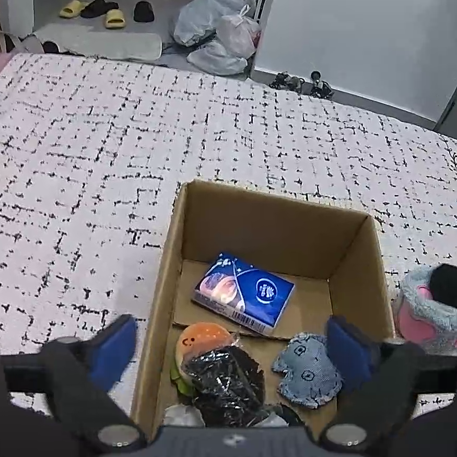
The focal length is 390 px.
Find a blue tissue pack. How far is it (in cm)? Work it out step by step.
Pixel: (250, 295)
Opposite edges: (205, 273), (282, 311)
Apparent size = √((282 - 205)² + (311 - 273)²) = 86 px
Actual size ≈ 7.1 cm
Distance = focal length · actual size / apparent size = 390 · 7.1 / 86 = 32.2 cm
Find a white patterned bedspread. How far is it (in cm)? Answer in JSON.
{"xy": [30, 234], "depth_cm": 35.4}
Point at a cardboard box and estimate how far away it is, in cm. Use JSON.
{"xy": [323, 248], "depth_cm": 33.6}
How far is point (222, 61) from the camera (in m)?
1.55
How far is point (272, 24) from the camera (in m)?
1.42
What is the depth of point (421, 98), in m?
1.58
